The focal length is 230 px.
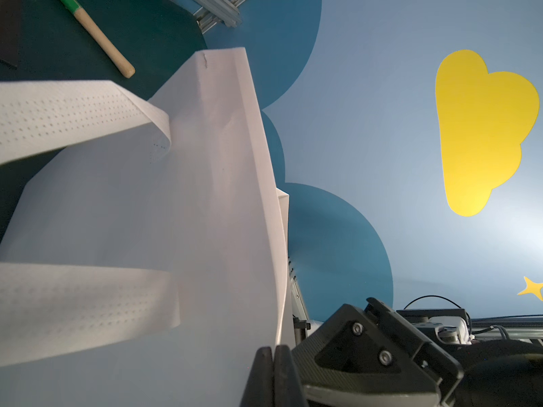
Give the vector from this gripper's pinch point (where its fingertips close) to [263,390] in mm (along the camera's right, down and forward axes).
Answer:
(-5, -3, -26)

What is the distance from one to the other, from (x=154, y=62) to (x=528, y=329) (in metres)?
1.048

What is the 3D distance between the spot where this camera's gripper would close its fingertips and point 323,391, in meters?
0.046

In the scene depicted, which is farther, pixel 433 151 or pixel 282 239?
pixel 433 151

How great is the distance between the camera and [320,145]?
2.091 ft

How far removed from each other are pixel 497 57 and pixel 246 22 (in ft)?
1.882

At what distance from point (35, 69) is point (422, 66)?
67.6 cm

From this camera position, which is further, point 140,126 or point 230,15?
point 230,15

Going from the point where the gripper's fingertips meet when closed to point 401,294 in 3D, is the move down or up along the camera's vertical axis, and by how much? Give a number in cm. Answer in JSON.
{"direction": "down", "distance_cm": 20.5}

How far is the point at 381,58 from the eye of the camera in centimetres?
54.0

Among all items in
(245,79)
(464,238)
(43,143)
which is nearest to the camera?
(43,143)

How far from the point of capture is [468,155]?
52.9 centimetres

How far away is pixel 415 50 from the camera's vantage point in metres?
0.516

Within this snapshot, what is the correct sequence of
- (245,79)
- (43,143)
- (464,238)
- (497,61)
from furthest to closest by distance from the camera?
(464,238), (497,61), (245,79), (43,143)

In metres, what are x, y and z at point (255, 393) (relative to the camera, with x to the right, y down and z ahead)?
(-0.005, 0.053, 0.065)

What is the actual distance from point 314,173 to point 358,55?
0.284 metres

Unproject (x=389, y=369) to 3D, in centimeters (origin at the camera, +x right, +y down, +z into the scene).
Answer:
(7.3, 9.7, 13.3)

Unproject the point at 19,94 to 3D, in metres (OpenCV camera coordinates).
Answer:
(-0.094, -0.038, 0.091)

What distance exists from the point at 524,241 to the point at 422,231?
0.719 ft

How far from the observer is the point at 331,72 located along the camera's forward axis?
1.917ft

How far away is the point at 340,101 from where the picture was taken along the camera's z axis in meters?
0.591

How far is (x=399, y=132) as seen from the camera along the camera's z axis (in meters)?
0.564

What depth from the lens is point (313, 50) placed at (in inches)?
23.11

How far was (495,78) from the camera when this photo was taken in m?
0.482

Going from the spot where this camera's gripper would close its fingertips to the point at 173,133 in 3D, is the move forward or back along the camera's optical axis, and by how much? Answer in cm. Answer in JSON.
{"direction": "forward", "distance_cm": 5.8}

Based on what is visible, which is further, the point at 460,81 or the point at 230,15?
the point at 230,15

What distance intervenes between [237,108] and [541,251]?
2.600ft
